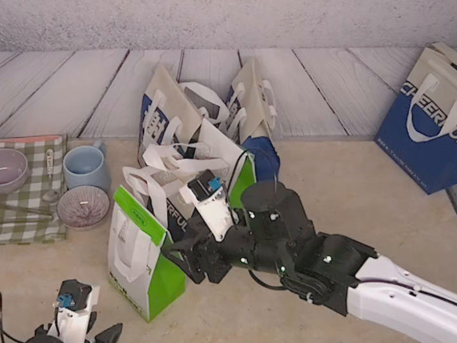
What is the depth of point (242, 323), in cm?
92.8
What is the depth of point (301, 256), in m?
0.58
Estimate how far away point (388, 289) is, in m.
0.52
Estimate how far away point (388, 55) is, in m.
1.09
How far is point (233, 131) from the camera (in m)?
1.00
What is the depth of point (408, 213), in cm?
109.1
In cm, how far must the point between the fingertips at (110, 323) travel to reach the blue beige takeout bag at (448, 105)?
79.6
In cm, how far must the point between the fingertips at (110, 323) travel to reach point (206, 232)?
20.0
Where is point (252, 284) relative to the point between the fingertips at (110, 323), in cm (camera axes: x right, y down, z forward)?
20.3, -6.1, -1.7
